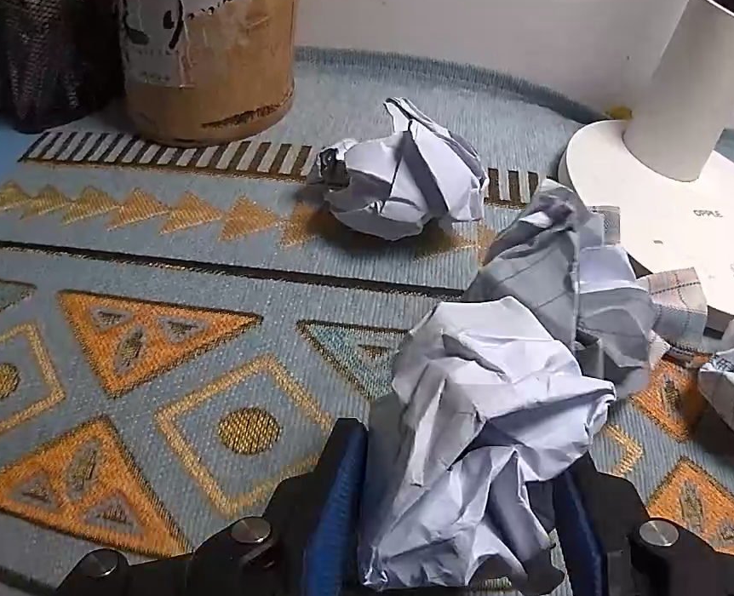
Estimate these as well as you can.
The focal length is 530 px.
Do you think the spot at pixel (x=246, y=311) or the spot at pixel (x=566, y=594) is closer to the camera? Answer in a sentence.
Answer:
It's the spot at pixel (x=566, y=594).
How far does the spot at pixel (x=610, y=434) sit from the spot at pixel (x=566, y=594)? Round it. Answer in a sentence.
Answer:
The distance is about 6 centimetres.
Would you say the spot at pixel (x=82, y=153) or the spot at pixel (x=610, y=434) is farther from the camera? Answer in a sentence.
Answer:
It's the spot at pixel (x=82, y=153).
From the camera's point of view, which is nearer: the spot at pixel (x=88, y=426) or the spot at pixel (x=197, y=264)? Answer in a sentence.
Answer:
The closer one is the spot at pixel (x=88, y=426).
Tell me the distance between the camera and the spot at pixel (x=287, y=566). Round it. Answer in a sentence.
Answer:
It's roughly 7 centimetres from the lens.
